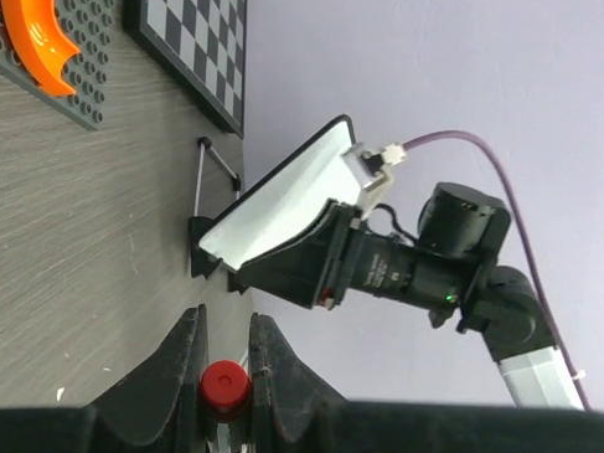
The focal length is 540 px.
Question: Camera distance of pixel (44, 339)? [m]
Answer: It's roughly 0.345 m from the lens.

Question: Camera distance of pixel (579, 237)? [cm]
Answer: Approximately 81.2 cm.

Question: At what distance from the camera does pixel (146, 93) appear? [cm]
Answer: Maybe 50.1 cm.

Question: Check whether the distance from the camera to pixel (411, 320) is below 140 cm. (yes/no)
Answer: Yes

